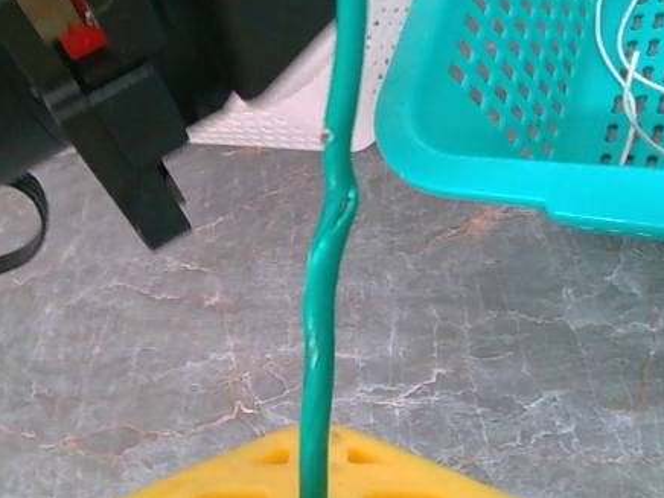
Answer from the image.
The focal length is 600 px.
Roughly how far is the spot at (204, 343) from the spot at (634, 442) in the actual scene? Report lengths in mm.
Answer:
It's about 213mm.
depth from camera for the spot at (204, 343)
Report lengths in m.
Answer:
It's roughly 0.331m from the lens.
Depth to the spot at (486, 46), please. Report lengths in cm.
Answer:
Around 22.0cm.
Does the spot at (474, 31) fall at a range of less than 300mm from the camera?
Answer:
yes
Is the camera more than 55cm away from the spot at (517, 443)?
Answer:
no
